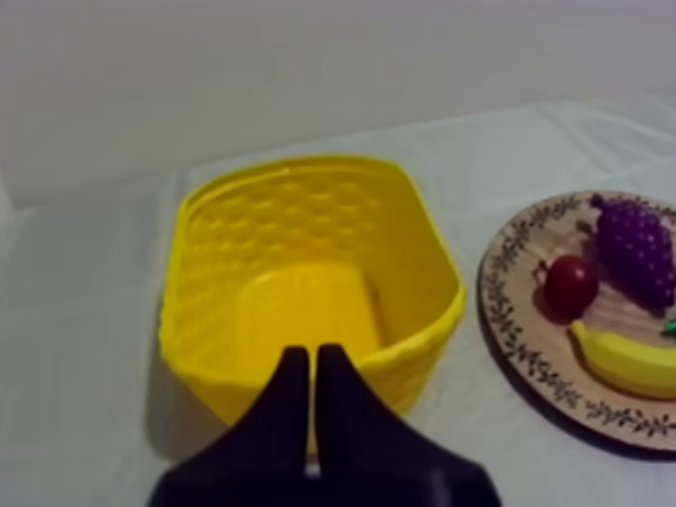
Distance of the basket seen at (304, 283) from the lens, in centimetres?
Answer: Roughly 49.0 centimetres.
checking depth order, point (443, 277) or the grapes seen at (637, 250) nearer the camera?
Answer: I'd say point (443, 277).
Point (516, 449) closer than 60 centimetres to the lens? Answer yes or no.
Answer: Yes
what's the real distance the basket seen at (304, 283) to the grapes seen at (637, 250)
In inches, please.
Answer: About 12.5 inches apart.
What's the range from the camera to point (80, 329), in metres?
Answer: 0.464 metres.
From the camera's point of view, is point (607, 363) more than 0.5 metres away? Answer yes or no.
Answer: No
